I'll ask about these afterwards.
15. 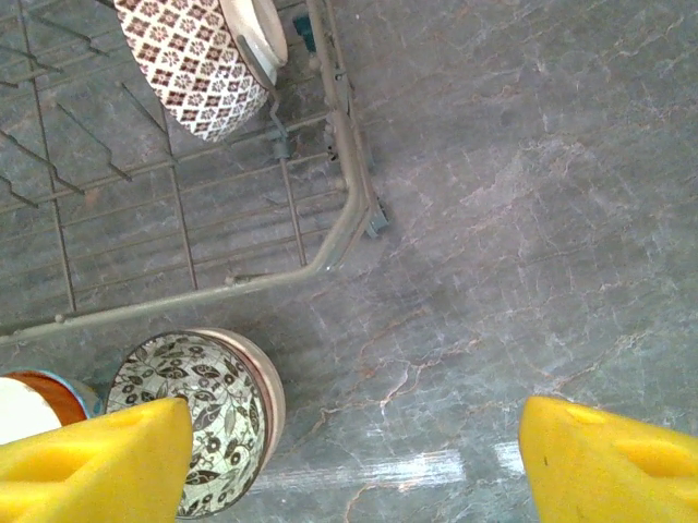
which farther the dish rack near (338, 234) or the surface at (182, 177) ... the surface at (182, 177)
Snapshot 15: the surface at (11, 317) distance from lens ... 15 in
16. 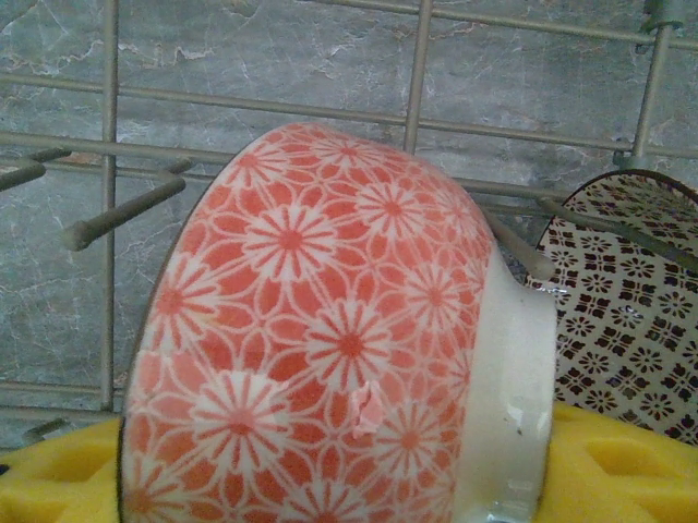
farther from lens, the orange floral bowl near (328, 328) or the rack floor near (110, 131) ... the rack floor
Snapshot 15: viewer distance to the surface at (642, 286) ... 12 in
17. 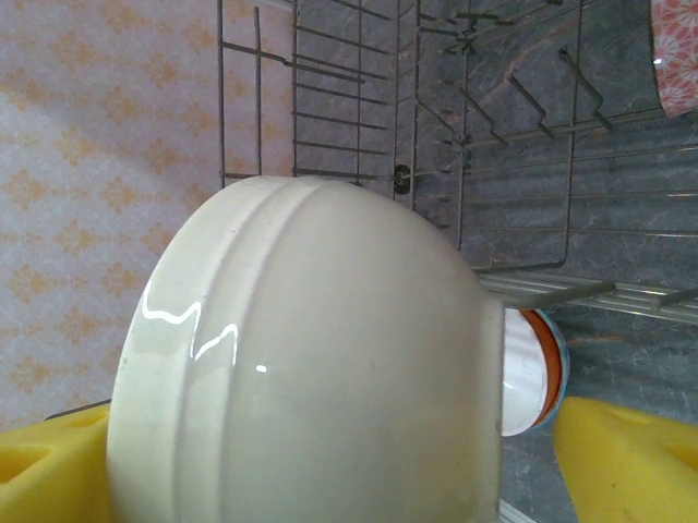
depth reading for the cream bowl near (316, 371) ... 3 in
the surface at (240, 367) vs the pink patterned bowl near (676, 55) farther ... the pink patterned bowl near (676, 55)
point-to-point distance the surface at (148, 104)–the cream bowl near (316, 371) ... 30 in
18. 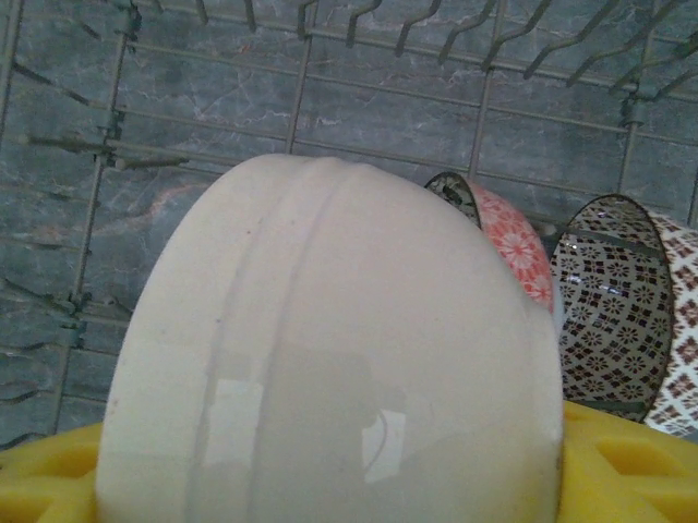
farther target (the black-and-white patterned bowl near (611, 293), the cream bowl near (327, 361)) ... the black-and-white patterned bowl
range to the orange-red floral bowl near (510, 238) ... 6 in
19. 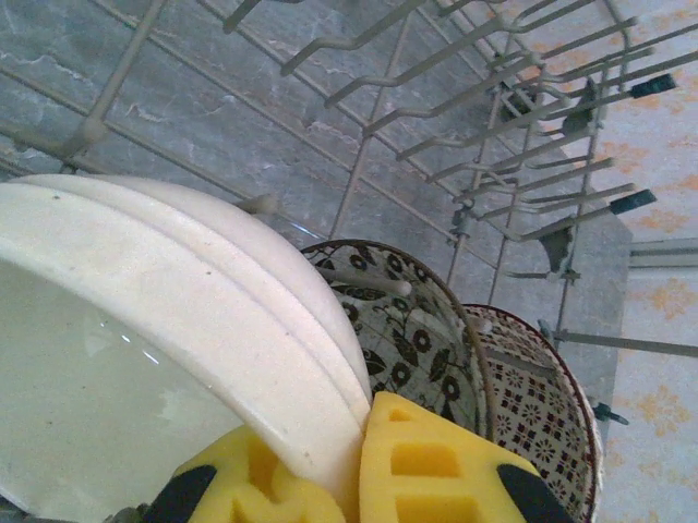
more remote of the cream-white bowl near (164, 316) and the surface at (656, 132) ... the surface at (656, 132)
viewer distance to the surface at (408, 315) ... 6 in
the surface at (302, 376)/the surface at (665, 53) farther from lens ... the surface at (665, 53)
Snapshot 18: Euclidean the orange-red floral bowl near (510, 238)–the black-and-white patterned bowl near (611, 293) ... 5 in
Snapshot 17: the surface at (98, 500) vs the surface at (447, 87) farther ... the surface at (447, 87)
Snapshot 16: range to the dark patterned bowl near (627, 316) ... 6 in
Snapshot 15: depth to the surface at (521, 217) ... 12 in
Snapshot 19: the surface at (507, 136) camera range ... 14 in
